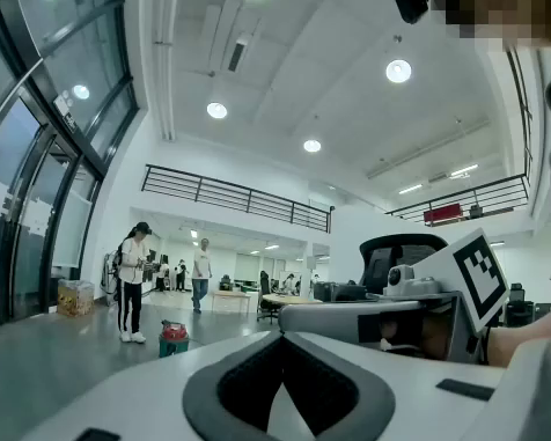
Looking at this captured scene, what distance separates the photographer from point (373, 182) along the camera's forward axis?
7.722 metres

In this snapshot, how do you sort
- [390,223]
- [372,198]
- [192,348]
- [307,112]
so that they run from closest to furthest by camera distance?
[192,348] → [390,223] → [307,112] → [372,198]

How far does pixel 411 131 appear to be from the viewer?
4.790 metres

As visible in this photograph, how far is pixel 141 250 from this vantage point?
203.8 centimetres

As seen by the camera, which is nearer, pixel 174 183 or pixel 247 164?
pixel 174 183

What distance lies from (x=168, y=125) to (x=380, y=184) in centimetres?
878.6

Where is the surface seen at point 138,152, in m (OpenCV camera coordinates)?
(-3.374, -1.796, 3.682)

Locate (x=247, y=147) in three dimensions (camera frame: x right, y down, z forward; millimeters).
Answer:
(-944, -2455, 5746)

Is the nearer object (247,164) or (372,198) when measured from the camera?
(247,164)

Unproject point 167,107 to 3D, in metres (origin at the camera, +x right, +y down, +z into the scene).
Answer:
(-2.729, -2.974, 3.790)

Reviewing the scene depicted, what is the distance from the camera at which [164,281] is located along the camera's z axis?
627.2 cm

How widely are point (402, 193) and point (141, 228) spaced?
32.721ft

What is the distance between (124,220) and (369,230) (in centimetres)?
643.9

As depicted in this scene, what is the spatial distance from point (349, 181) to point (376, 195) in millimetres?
1902

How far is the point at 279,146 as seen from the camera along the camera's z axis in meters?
6.166

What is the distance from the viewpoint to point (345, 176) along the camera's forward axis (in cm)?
720.4

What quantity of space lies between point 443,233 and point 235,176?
5660 millimetres

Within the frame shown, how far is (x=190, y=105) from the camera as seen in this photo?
172.49 inches

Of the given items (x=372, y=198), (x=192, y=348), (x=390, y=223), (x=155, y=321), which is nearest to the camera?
(x=192, y=348)

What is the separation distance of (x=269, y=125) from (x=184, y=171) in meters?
3.076

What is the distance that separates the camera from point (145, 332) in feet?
6.446

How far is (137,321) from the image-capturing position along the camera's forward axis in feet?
5.856

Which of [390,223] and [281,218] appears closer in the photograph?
[390,223]
